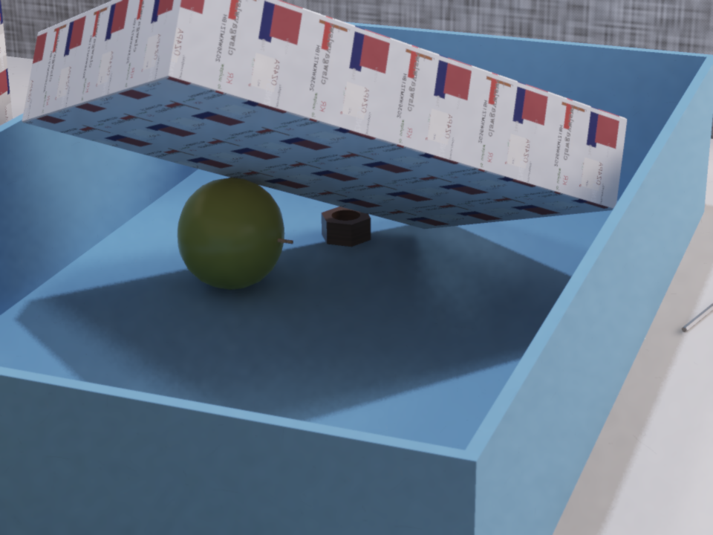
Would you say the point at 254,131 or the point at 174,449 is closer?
the point at 174,449

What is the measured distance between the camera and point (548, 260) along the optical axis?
108.2cm

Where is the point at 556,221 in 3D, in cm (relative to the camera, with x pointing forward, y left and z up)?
(114.8, -14.6, 3.4)

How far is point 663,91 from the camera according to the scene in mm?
1140

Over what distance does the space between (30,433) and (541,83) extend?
59.8 cm

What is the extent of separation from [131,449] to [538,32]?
850 millimetres

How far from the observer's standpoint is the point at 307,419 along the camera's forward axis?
879mm

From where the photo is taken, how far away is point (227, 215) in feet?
3.28

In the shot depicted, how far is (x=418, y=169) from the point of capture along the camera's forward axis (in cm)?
92.6

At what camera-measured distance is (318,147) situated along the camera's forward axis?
906mm

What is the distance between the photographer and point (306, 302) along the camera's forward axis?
102.2 cm

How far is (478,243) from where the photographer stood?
1110mm

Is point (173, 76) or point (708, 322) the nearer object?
point (173, 76)

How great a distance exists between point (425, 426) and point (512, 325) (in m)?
0.14

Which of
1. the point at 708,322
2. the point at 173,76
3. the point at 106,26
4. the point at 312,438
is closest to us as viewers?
the point at 312,438

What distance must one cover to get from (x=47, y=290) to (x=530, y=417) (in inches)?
17.85

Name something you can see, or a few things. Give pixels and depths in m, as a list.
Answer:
- nut (345,227): 1.101 m

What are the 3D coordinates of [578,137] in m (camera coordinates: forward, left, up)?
(0.944, -0.134, 0.078)
